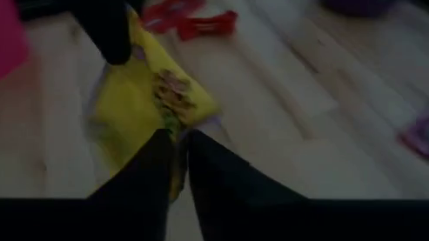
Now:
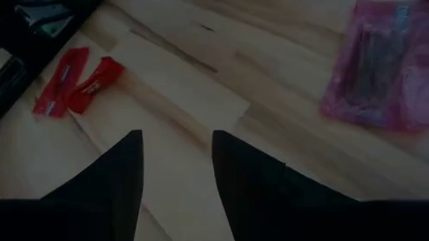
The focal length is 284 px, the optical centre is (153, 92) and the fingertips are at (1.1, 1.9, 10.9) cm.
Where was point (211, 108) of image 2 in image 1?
[305, 93]
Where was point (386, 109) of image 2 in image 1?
out of view
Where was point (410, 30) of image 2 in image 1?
out of view
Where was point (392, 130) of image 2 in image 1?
out of view
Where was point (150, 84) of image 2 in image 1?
[257, 54]
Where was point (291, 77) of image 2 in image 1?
[378, 105]
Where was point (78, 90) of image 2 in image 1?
[192, 22]
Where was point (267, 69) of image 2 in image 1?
[359, 89]
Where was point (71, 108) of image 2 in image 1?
[178, 31]
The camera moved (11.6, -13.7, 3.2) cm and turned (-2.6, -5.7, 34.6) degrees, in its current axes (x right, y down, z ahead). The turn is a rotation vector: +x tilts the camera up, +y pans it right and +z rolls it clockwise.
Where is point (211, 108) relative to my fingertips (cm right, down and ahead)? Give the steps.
In image 1: (305, 93)
Lens distortion: small
With the camera's turn undone = (305, 93) rotated by (2.6, 5.7, -34.6) degrees = (311, -20)
Parallax in y = -20 - 108 = -128 px
Pixels from centre = -20 - 92 = -112 px
Depth = (focal length * move down - pixels from centre * move ahead) / parallax = (284 * (-13.7) - (-112) * 3.2) / (-128) = (-3890.8 - (-358.4)) / (-128) = -3532.4 / (-128) = 27.6 cm
Right of the camera = (x - centre x) * depth / focal length = (211 - 153) * 27.6 / 284 = 5.6 cm
Down from the camera = (y - centre y) * depth / focal length = (108 - 92) * 27.6 / 284 = 1.6 cm
Offset = (right, down, depth) - fingertips = (5.6, 1.6, 27.6) - (1.1, 1.9, 10.9) = (4.5, -0.3, 16.7) cm
Between the fingers? no
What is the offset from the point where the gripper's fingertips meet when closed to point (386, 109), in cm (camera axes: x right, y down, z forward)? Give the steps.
In image 1: out of view, so can't triangulate
Depth by eye ≈ 20.2 cm
Right of the camera ≈ 16.9 cm
Down from the camera ≈ 1.3 cm
Offset = (right, down, depth) - fingertips = (16.9, 1.3, 20.2) - (1.1, 1.9, 10.9) = (15.8, -0.6, 9.3) cm
Between the fingers? no
